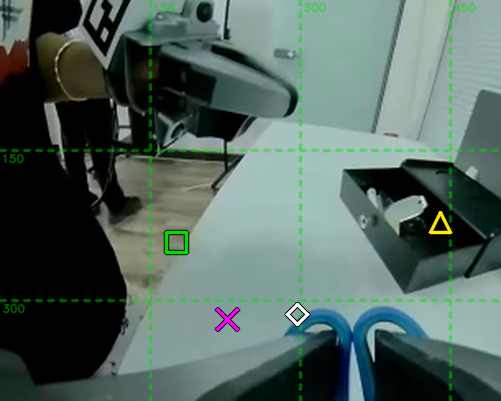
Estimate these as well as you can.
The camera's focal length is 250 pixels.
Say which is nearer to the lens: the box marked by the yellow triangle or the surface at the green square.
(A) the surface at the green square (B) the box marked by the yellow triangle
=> (B)
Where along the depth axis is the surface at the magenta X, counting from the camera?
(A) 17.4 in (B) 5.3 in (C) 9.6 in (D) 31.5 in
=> (C)
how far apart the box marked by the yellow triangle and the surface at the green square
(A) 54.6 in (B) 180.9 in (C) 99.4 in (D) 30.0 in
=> (A)
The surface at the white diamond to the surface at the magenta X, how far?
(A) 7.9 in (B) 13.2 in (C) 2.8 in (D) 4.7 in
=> (C)
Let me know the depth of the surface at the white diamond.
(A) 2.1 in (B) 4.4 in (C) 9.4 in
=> (C)
